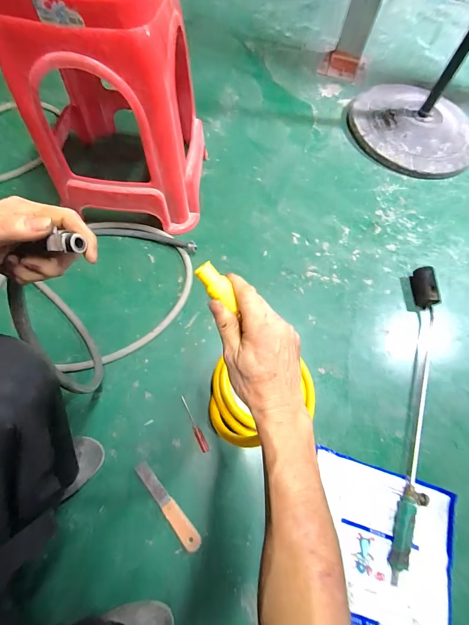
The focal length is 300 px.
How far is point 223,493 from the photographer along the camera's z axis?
23.38 inches

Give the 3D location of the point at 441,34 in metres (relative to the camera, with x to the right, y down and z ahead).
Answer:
(1.122, -1.502, 1.598)

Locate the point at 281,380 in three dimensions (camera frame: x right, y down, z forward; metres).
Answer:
(0.044, 0.064, 0.278)

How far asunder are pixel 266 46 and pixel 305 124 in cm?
49.8

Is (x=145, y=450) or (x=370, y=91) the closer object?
(x=145, y=450)

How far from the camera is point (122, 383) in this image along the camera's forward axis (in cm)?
65.4

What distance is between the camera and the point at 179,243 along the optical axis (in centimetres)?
77.6

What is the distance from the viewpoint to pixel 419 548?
569 millimetres

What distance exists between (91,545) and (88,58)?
835 millimetres

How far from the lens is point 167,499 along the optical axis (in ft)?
1.87

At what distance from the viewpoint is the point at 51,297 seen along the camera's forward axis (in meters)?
0.70

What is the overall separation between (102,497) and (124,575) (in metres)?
0.13

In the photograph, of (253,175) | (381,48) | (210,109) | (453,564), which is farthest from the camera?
(381,48)

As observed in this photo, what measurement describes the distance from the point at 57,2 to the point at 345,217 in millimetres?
760

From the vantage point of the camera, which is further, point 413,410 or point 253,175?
point 253,175

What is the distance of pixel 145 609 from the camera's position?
1.607ft

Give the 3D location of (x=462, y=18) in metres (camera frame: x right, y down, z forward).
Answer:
(1.190, -1.537, 1.543)

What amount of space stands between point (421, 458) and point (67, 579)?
718 mm

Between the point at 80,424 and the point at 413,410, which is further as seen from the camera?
the point at 413,410

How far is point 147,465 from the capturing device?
0.60 metres

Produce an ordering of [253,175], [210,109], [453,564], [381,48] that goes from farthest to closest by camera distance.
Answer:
1. [381,48]
2. [210,109]
3. [253,175]
4. [453,564]

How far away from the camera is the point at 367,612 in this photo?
0.52 m

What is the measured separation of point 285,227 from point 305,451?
2.284 ft
